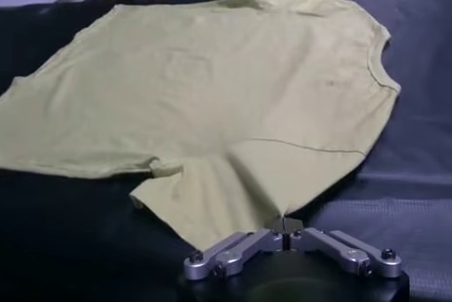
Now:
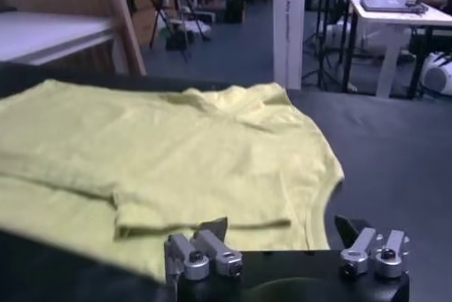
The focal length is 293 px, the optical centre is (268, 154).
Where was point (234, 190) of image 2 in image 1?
[306, 58]
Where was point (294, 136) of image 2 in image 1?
[345, 16]
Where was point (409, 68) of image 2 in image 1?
out of view
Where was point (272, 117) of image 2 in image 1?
[320, 5]
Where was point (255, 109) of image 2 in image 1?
[304, 1]
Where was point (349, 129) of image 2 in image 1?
[392, 5]
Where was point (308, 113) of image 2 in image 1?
out of view
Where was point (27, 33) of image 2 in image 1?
out of view
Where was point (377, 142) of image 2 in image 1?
[419, 11]
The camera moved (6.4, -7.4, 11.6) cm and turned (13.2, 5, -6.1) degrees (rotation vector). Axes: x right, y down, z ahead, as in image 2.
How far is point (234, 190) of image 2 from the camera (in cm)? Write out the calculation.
In image 1: (306, 58)
Lens distortion: small
Without the rotation = (306, 58) rotated by (-13.2, -5, 6.1) degrees = (285, 132)
Disparity in y = 132 - 190 = -58 px
Pixels from centre = 132 - 154 = -22 px
Depth = (focal length * move down - pixels from centre * move ahead) / disparity = (293 * (-7.4) - (-22) * 11.6) / (-58) = (-2168.2 - (-255.2)) / (-58) = -1913 / (-58) = 33.0 cm
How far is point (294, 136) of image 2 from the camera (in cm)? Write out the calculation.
In image 1: (345, 16)
Lens distortion: small
Without the rotation = (345, 16) rotated by (-13.2, -5, 6.1) degrees = (323, 100)
Disparity in y = 100 - 136 = -36 px
Pixels from centre = 100 - 154 = -54 px
Depth = (focal length * move down - pixels from centre * move ahead) / disparity = (293 * (-7.4) - (-54) * 11.6) / (-36) = (-2168.2 - (-626.4)) / (-36) = -1541.8 / (-36) = 42.8 cm
